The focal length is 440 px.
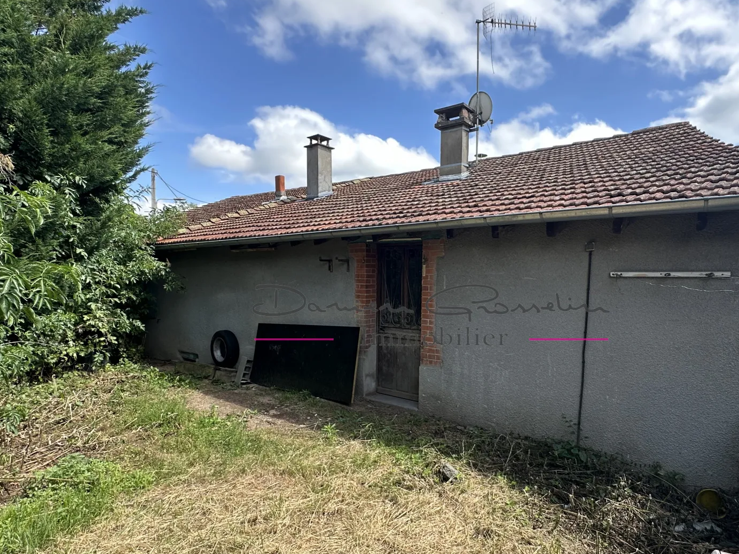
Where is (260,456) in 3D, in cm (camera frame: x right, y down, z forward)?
(-112, 193, 479)

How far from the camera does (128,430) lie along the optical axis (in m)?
5.48

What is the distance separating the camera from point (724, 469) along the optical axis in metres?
3.63

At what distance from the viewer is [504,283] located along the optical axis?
210 inches

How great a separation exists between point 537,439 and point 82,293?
7104 mm

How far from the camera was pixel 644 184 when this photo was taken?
4604 millimetres

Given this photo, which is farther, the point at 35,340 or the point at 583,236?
the point at 35,340

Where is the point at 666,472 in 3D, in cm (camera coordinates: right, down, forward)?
(298, 196, 395)

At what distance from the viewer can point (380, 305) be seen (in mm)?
7277

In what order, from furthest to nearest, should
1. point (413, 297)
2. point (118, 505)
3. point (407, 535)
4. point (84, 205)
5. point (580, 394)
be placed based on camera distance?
point (84, 205) > point (413, 297) > point (580, 394) > point (118, 505) > point (407, 535)

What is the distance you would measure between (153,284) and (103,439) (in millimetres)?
5955

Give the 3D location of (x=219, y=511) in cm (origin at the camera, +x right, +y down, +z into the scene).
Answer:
(-120, 194, 370)

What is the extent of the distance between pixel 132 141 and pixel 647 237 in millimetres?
8708

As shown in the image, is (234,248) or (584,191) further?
(234,248)

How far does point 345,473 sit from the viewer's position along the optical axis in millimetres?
4333

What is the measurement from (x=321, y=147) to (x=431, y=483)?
875cm

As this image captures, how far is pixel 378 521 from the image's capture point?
3451 millimetres

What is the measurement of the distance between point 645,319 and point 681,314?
0.32 meters

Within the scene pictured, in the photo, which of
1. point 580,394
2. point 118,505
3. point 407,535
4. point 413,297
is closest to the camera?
point 407,535

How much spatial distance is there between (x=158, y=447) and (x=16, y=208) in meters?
2.65

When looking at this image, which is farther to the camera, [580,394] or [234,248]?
[234,248]

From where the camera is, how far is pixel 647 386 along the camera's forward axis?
414 centimetres

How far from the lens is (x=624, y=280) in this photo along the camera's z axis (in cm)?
435
